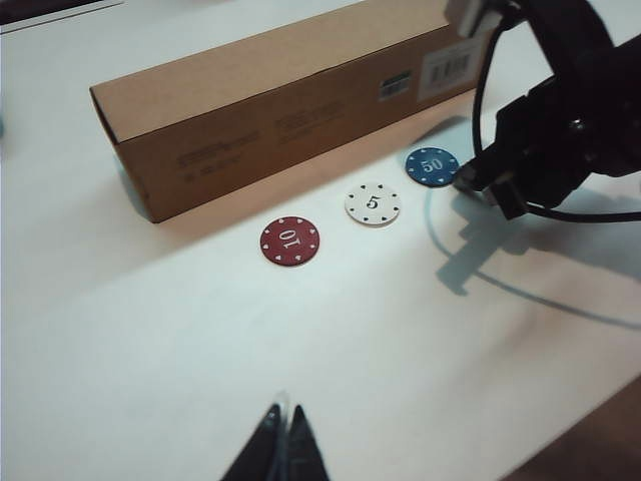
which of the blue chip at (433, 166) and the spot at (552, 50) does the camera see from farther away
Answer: the blue chip at (433, 166)
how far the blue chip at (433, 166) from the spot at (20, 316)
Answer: about 27.8 centimetres
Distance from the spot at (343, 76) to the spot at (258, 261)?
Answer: about 13.4 centimetres
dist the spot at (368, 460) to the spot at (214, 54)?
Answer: about 26.0 centimetres
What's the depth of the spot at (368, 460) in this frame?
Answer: about 21.4 centimetres
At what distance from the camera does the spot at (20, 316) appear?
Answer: about 26.0 centimetres
